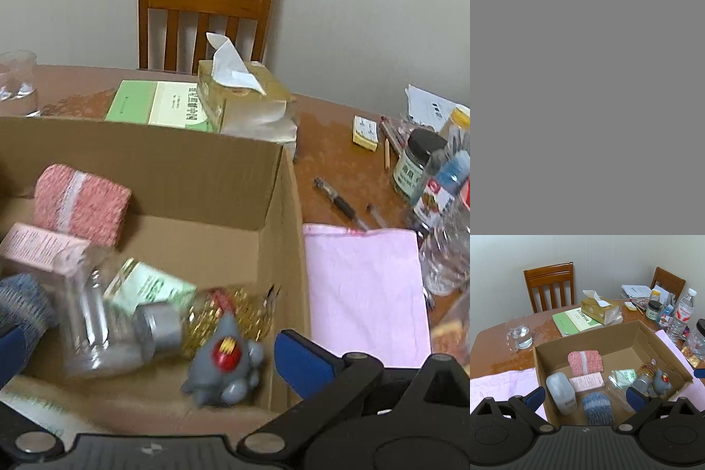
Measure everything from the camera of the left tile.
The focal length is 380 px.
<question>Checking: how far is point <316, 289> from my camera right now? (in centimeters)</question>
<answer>34.8 centimeters</answer>
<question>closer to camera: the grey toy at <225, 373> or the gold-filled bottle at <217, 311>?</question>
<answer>The grey toy</answer>
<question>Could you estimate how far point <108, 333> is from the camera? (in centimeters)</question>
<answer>24.9 centimeters</answer>
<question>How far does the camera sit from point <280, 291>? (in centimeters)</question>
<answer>26.6 centimeters</answer>
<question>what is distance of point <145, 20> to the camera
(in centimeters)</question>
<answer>94.9 centimeters</answer>
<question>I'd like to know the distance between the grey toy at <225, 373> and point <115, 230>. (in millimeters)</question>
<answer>169 millimeters</answer>
